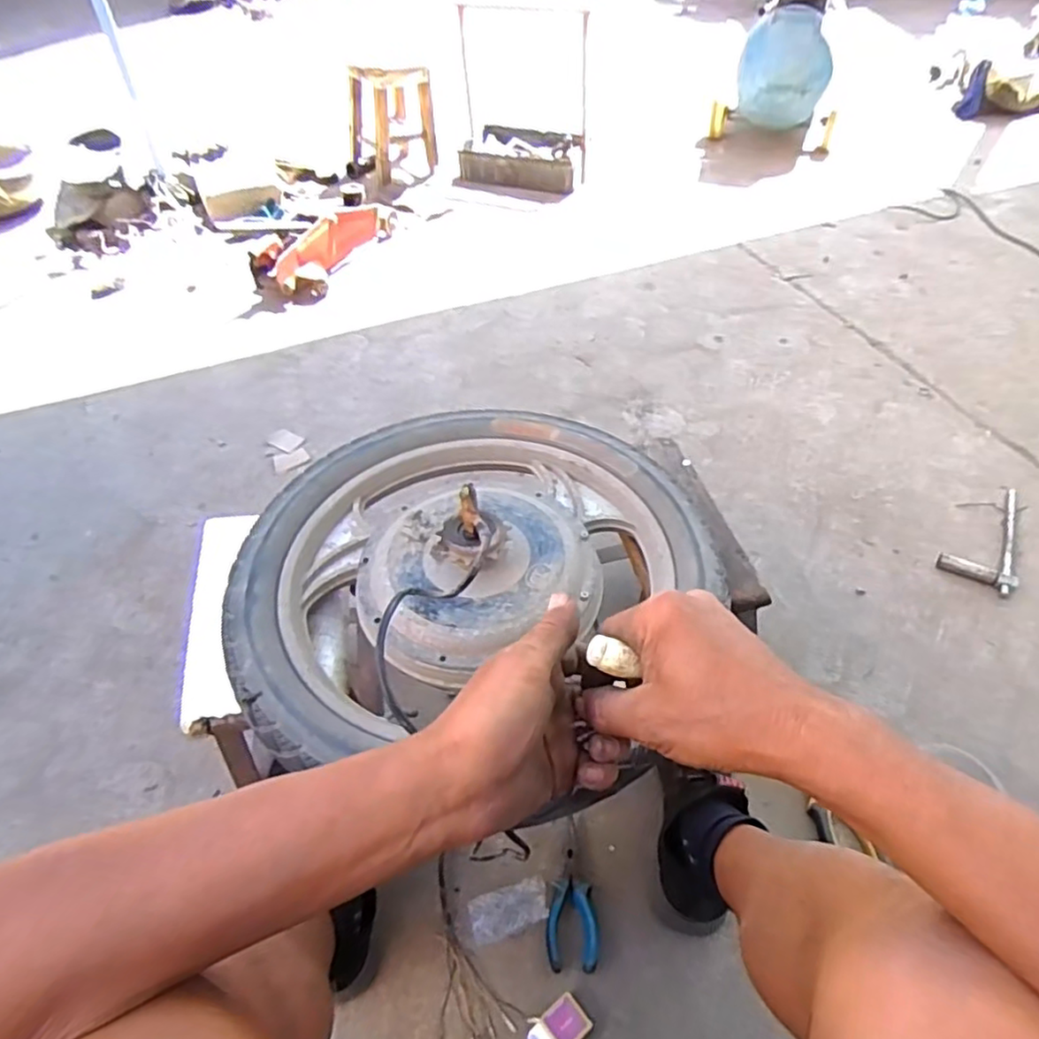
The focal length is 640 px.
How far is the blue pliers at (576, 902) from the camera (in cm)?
71.4
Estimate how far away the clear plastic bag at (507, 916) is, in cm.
70.3
